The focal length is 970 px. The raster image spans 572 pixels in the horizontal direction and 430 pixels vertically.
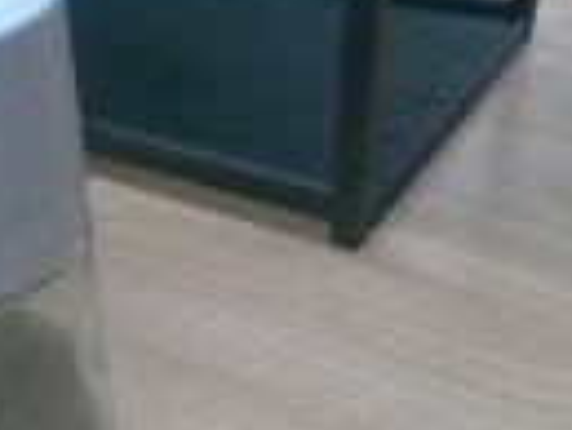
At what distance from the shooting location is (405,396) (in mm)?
263

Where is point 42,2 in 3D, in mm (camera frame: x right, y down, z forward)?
(-39, -33, 153)

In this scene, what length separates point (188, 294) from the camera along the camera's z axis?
0.30 metres

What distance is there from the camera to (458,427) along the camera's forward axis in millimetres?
253

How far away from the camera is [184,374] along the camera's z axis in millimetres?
270

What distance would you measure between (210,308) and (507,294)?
0.299 ft

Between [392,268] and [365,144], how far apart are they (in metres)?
0.04

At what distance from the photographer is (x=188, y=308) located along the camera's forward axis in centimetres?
29.5

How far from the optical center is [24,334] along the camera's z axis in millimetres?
174

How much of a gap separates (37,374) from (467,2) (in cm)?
34.7

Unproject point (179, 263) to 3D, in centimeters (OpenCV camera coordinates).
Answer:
(-3.6, 1.6, 31.5)

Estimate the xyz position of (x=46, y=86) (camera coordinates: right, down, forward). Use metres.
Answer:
(-0.039, -0.021, 0.156)

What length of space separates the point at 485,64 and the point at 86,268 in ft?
0.89

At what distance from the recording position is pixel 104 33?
18.31 inches

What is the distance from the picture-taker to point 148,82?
41.8 cm

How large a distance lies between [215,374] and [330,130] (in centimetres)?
14.1

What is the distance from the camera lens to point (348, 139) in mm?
298
